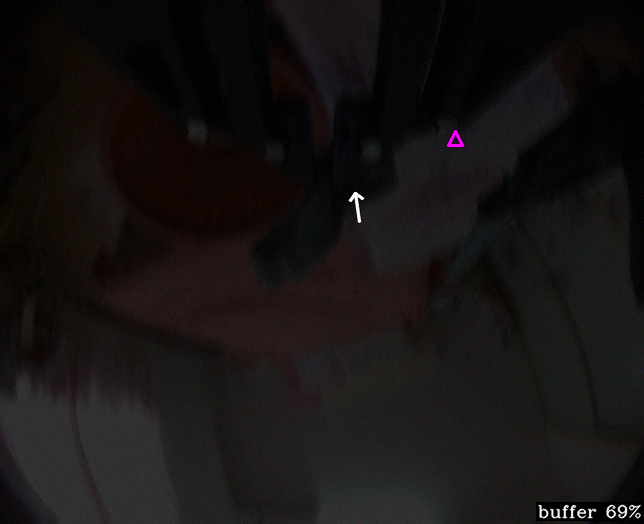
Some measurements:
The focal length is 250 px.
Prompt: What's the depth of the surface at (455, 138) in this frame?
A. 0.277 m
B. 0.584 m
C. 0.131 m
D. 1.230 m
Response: A.

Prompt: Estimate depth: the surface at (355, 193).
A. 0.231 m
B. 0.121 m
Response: B.

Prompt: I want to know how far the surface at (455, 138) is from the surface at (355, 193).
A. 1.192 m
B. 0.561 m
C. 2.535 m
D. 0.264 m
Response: D.

